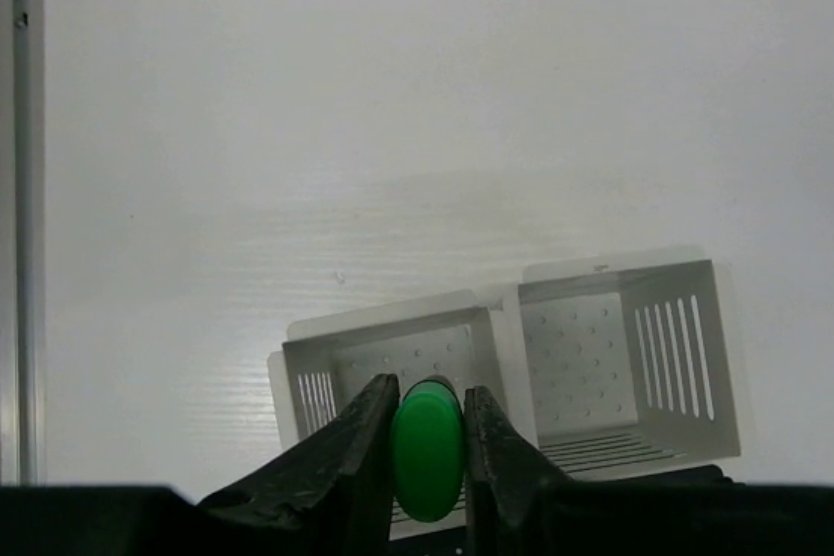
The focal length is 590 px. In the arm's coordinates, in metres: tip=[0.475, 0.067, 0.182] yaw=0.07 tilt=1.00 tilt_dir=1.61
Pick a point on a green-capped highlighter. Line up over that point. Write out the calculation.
Green-capped highlighter: pixel (426, 428)
Where the gripper would land: (430, 395)
Gap right in the picture ≈ 0.000 m
Gap up in the picture ≈ -0.007 m
Picture right, in the arm's axes = (cos(yaw), sin(yaw)) = (cos(0.07), sin(0.07)) = (0.998, 0.070)
Picture up, in the arm's axes = (-sin(yaw), cos(yaw)) = (-0.070, 0.998)
Move = gap right * picture right + gap up * picture up = 0.000 * (0.998, 0.070) + (-0.007) * (-0.070, 0.998) = (0.000, -0.007) m
Target = tip + move = (0.475, 0.067) + (0.000, -0.007) = (0.475, 0.060) m
Distance to move = sqrt(0.000^2 + (-0.007)^2) = 0.007 m
Already lined up (within 0.02 m)? 0.007 < 0.02, so yes
